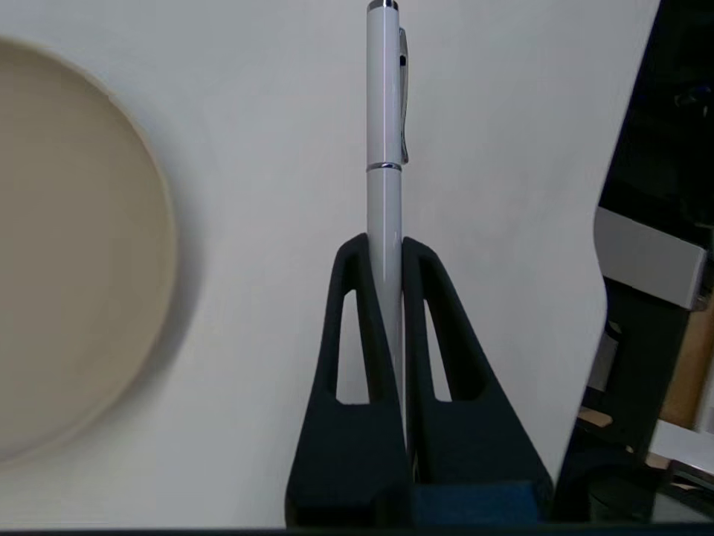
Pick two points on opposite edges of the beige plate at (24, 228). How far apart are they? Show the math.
Physical size ≈ 19.5 cm
Edges: (23, 47), (23, 454)
Apparent size = 454 − 47 = 407 px
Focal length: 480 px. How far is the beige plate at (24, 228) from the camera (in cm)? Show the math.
Depth = focal length × physical size ÷ apparent size = 480 × 19.5 ÷ 407 = 23.0 cm
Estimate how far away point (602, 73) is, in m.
0.282
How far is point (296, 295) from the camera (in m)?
0.261
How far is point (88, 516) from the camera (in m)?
0.247
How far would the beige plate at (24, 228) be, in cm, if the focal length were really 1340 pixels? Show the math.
Depth = focal length × physical size ÷ apparent size = 1340 × 19.5 ÷ 407 = 64.2 cm
